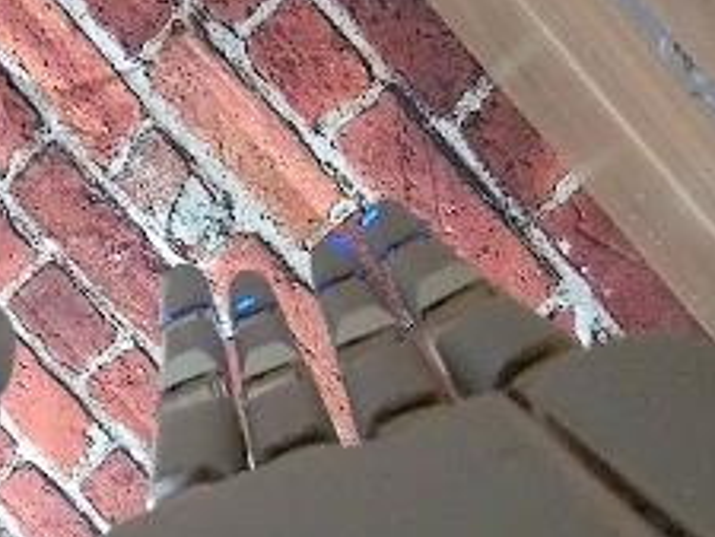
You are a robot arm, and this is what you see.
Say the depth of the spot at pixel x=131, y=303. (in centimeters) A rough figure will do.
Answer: roughly 56 cm
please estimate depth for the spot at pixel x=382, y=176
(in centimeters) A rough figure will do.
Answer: roughly 55 cm
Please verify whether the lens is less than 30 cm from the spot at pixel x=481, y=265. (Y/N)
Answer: N
